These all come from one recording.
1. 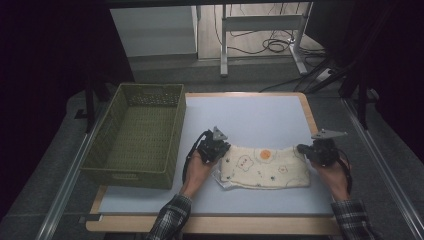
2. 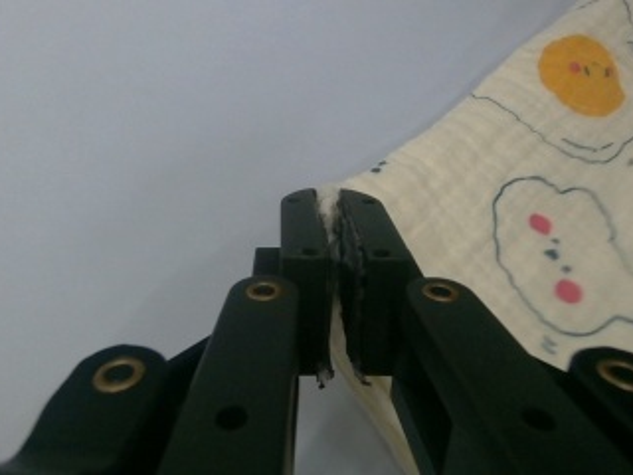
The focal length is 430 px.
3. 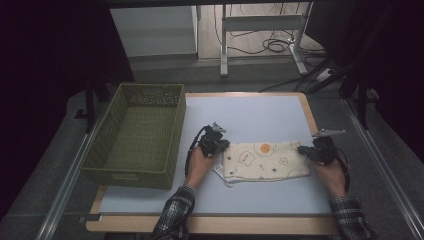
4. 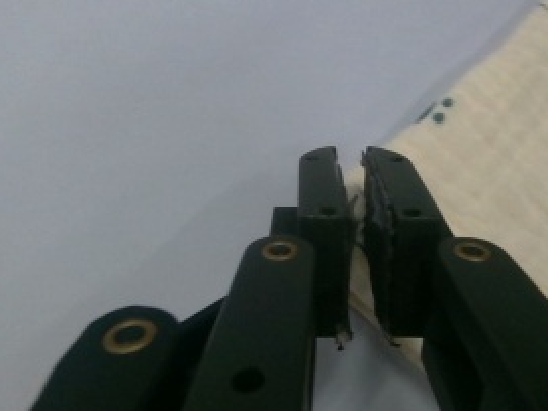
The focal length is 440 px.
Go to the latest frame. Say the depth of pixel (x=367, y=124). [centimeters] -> Estimated at 13.4 cm.
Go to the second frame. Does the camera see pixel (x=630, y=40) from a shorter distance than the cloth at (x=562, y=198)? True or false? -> false
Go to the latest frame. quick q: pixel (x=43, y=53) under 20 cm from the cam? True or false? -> true
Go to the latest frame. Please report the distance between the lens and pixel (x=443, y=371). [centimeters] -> 7.2 cm, roughly.
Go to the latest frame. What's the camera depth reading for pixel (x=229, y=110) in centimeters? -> I'd estimate 13.6 cm.
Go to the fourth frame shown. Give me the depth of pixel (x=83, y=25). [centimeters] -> 14.9 cm, roughly.
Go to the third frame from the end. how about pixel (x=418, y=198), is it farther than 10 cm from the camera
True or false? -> true
